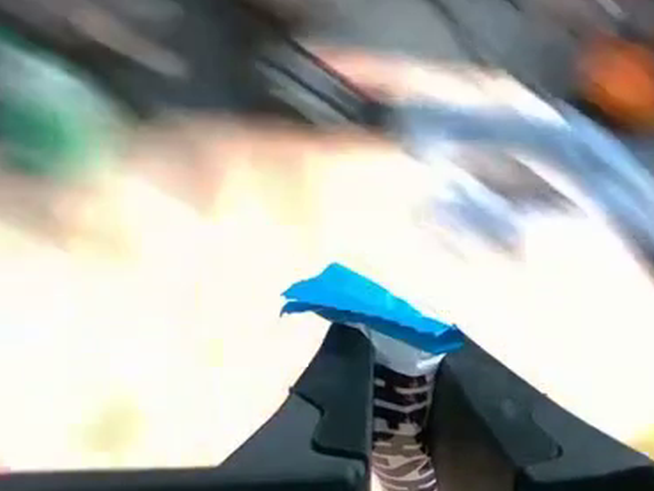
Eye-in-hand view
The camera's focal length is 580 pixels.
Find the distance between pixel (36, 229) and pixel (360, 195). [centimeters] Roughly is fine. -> I'd say 26cm.
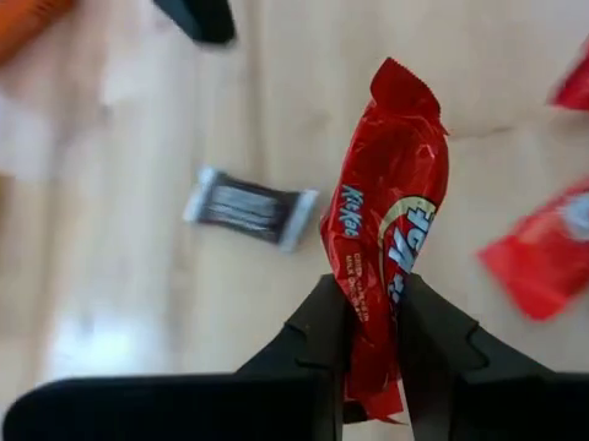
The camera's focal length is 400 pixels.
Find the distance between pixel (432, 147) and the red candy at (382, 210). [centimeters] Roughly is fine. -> I'd say 2cm.
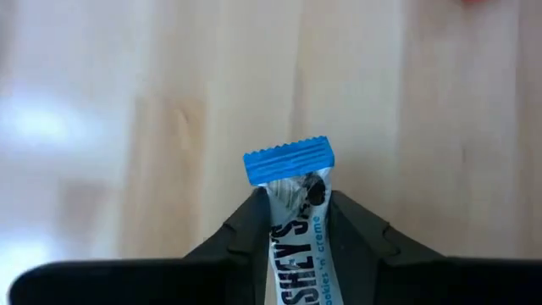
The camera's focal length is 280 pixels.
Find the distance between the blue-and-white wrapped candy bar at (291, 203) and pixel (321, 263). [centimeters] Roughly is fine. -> I'd say 2cm.
